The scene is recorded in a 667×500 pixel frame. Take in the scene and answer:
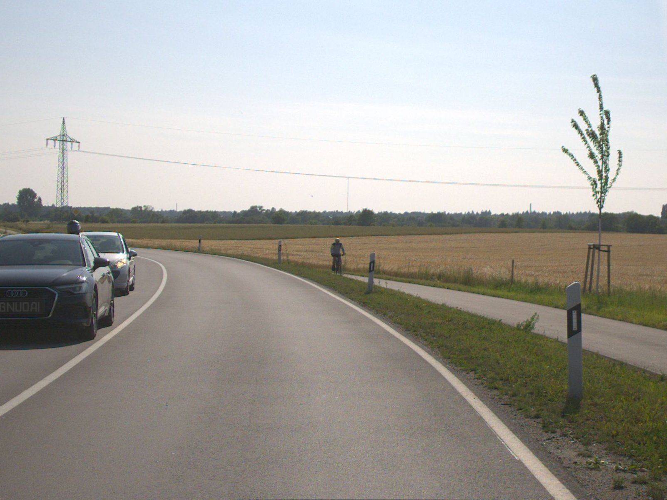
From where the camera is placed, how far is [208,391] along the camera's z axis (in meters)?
13.3

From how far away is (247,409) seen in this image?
11848 mm

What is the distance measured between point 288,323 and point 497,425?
1159 cm

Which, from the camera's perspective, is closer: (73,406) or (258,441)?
(258,441)

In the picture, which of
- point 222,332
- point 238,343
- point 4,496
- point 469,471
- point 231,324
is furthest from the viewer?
point 231,324

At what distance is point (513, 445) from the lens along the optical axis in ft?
32.8

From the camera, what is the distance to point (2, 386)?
13.6 metres

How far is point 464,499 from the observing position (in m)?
8.04

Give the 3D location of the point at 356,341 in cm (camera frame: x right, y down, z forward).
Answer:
(31, 121, 1897)

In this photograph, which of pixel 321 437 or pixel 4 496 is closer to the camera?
pixel 4 496

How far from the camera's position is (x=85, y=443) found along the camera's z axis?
10.00 metres

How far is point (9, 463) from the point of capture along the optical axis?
9025 millimetres

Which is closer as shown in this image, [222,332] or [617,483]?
[617,483]

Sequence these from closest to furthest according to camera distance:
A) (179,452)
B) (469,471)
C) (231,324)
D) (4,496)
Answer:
1. (4,496)
2. (469,471)
3. (179,452)
4. (231,324)

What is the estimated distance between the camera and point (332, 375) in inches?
580

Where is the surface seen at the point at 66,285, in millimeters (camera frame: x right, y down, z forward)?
(-3518, 469, 18873)

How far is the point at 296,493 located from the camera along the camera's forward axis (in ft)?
26.8

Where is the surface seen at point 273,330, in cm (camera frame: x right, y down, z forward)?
(-88, 117, 2096)

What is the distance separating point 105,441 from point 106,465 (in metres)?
0.89

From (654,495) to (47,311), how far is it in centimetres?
1201

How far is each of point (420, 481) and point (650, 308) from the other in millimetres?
25866

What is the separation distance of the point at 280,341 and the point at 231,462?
31.6ft

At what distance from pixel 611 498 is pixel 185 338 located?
11.8 meters
